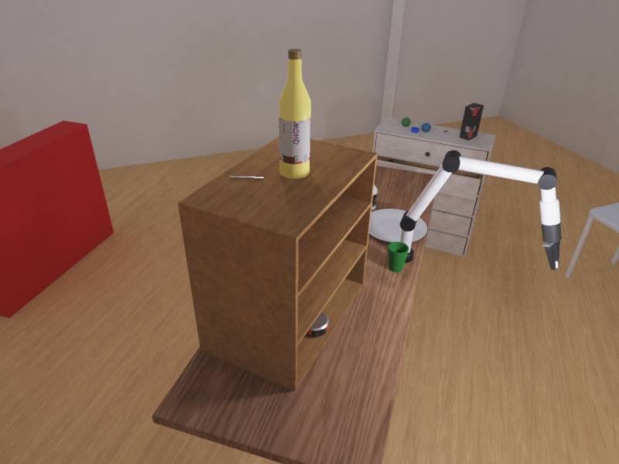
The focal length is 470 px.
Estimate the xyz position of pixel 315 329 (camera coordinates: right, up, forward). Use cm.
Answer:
(1.7, -27.8, 135.4)

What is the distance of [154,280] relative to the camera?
2753 mm

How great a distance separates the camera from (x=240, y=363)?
1.28 meters

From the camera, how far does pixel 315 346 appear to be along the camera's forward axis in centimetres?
134.3

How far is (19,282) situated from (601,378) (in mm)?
2936

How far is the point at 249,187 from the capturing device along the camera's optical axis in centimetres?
114.6

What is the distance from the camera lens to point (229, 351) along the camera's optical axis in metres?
1.28

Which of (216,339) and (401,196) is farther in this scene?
(401,196)

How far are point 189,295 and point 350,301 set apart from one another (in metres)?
1.40

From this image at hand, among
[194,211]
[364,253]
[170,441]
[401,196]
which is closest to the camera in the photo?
[194,211]

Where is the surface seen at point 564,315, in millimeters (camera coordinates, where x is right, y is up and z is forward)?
(1387, -453, 2572)

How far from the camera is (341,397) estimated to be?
1214 millimetres

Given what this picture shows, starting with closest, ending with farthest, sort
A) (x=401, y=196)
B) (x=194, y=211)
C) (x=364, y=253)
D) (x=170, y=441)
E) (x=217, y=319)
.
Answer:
(x=194, y=211) → (x=217, y=319) → (x=364, y=253) → (x=170, y=441) → (x=401, y=196)

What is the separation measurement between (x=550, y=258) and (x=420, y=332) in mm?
1052

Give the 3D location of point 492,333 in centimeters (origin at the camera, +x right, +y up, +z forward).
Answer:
(94.6, -52.6, 244.4)

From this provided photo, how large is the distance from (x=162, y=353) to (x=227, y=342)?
1.18m

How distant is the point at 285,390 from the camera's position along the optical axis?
4.030 ft

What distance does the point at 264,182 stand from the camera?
3.831ft

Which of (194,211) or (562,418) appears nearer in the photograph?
(194,211)

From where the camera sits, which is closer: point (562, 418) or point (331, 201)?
point (331, 201)

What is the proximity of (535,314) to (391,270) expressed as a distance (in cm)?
135.0

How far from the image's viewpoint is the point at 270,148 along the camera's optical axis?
52.87 inches

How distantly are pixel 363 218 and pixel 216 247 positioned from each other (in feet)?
1.73
